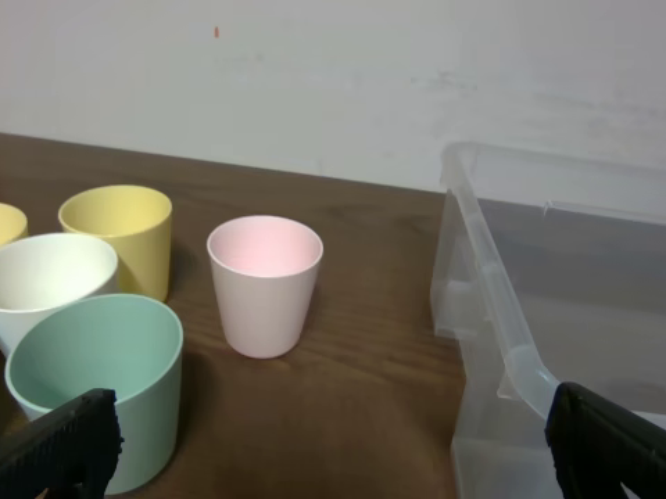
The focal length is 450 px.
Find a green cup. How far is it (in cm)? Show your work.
Location: (104, 344)
Edges: (50, 316), (176, 437)
Apparent span = √((176 - 50)² + (437 - 316)²) = 175 px
Physical span ≈ 9.4 cm
Distance = focal length · physical span / apparent span = 450 · 9.4 / 175 = 24.2 cm
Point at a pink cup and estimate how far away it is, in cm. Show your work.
Location: (264, 248)
Edges: (259, 215), (284, 352)
Apparent span = √((284 - 259)² + (352 - 215)²) = 139 px
Physical span ≈ 10.2 cm
Distance = focal length · physical span / apparent span = 450 · 10.2 / 139 = 33.0 cm
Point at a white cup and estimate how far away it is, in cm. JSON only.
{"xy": [52, 269], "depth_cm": 29.2}
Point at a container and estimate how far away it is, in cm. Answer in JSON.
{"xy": [597, 291], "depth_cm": 42.0}
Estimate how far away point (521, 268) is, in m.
0.41
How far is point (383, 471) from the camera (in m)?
0.26
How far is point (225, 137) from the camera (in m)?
0.61
